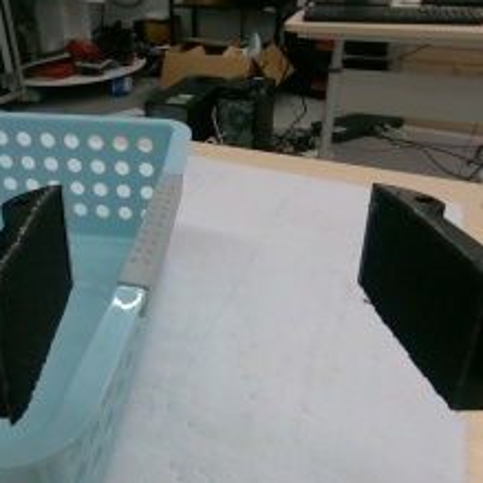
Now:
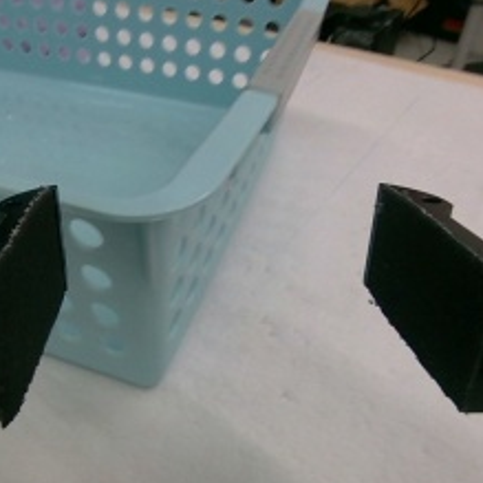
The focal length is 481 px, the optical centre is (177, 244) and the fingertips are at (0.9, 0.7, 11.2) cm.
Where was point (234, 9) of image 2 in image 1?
[109, 155]
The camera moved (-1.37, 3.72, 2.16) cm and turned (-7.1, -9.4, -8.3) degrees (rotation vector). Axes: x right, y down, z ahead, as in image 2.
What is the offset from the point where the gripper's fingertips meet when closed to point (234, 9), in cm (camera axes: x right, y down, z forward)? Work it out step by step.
In image 1: (109, 155)
Lens distortion: small
Corrected for the turn = (109, 155) rotated by (7.1, 9.4, 8.3) degrees = (206, 89)
Disparity in y = 89 − 9 = 80 px
Pixels from centre = 89 − 244 = -155 px
Depth = (focal length × move down − pixels from centre × move ahead) / disparity = (481 × 3.72 − (-155) × 2.16) / 80 = (1789.32 − (-334.8)) / 80 = 2124.12 / 80 = 26.6 cm
Right of the camera = (x − centre x) × depth / focal length = (234 − 177) × 26.6 / 481 = 3.2 cm
Down from the camera = (y − centre y) × depth / focal length = (9 − 244) × 26.6 / 481 = -13.0 cm
From the fingertips = (right, down, depth) − fingertips = (3.2, -13.0, 26.6) − (0.9, 0.7, 11.2) = (2.3, -13.7, 15.4) cm
Between the fingers? no
